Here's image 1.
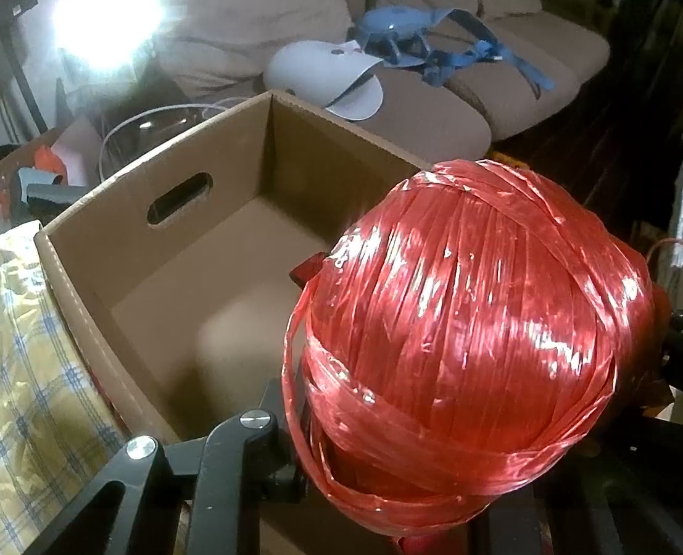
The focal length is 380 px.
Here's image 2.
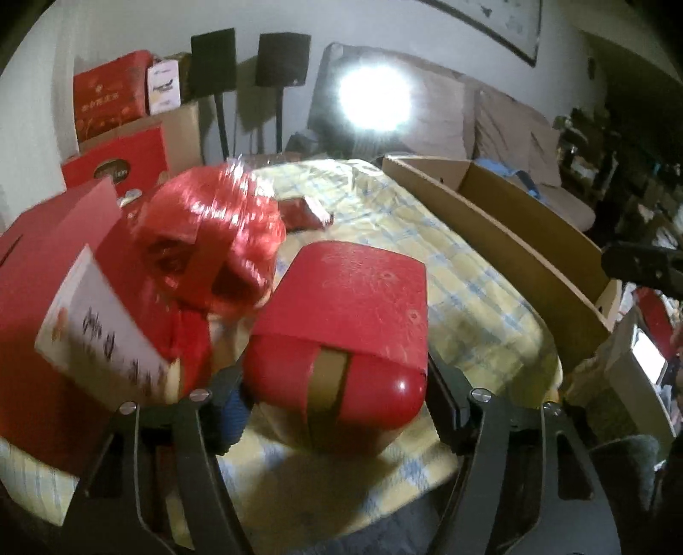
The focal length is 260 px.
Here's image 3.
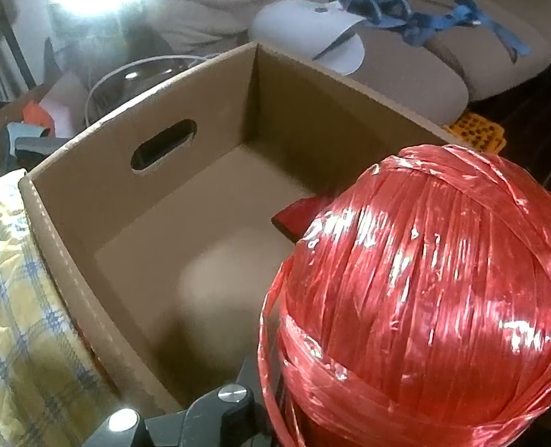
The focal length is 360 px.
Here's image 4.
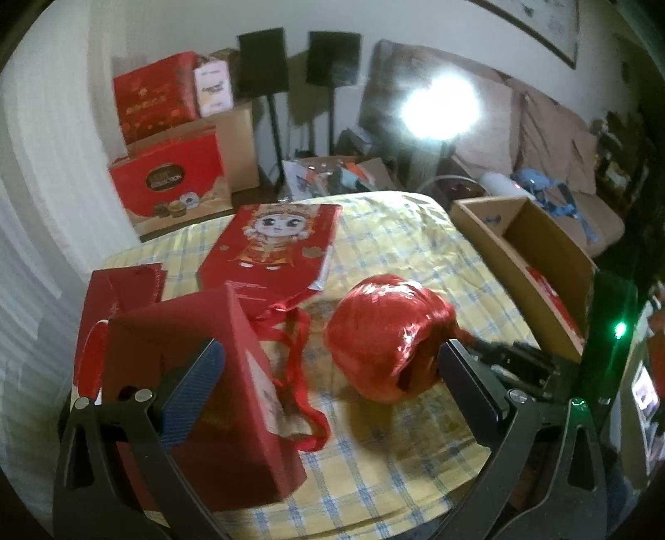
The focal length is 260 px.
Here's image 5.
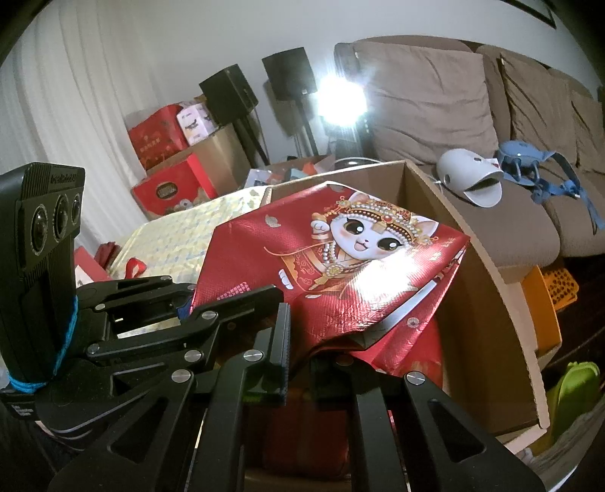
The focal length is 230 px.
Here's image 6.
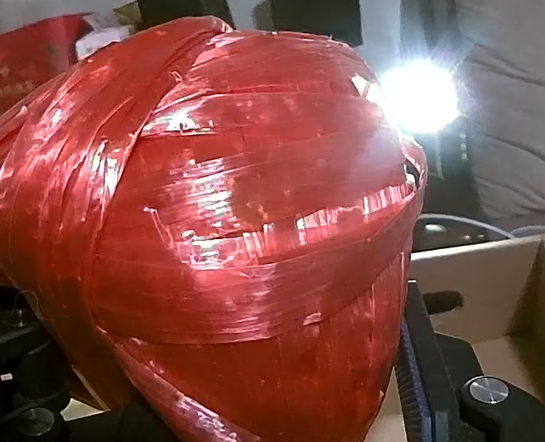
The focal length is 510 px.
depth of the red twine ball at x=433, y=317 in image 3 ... 2.3 inches
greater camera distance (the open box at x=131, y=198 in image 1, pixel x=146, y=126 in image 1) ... Pixel x=146, y=126 in image 1
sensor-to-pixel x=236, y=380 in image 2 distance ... 3.2 inches
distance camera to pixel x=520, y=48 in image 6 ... 31.5 inches
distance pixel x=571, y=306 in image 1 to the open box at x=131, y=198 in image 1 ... 11.5 inches
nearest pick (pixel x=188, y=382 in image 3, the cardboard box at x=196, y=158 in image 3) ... Pixel x=188, y=382 in image 3
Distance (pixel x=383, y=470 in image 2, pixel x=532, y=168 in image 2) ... 75.0 inches
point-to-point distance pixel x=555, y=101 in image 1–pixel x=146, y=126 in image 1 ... 39.6 inches
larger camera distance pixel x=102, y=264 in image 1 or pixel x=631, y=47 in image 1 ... Pixel x=631, y=47 in image 1
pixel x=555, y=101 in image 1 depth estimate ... 33.7 inches
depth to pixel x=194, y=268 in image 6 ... 2.7 inches
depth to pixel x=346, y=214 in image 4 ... 15.1 inches
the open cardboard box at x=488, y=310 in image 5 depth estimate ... 5.7 inches
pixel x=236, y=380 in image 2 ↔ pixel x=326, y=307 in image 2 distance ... 1.7 inches
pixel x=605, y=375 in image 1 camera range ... 2.3 inches
